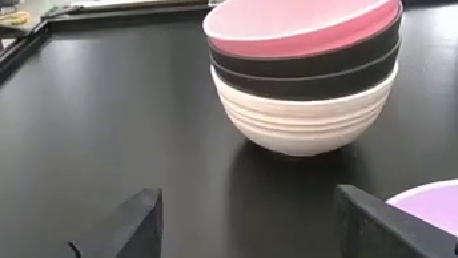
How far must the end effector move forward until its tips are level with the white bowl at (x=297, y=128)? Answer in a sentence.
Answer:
Looking down the gripper's axis, the fingertips are behind the white bowl at (x=297, y=128) by 19.5 cm.
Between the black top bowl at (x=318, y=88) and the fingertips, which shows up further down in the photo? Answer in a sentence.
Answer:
The fingertips are further down in the photo.
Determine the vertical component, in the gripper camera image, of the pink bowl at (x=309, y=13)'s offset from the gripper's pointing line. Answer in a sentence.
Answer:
In the wrist camera image, the vertical offset of the pink bowl at (x=309, y=13) from the gripper's pointing line is 2.3 cm up.
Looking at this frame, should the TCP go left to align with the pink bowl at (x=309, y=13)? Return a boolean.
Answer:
False
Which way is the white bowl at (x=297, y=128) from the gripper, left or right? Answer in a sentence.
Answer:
With the gripper as reference, the white bowl at (x=297, y=128) sits to the right.
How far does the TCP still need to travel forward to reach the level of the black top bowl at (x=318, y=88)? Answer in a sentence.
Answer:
The approach-axis offset between the TCP and the black top bowl at (x=318, y=88) is 19.2 cm.
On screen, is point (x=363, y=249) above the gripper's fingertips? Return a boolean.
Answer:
False.
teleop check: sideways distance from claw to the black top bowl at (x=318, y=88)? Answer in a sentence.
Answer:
The TCP must translate sideways to align with the black top bowl at (x=318, y=88), by 6.3 cm to the right.
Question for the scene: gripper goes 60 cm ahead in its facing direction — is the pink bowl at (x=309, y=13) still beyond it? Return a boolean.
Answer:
False
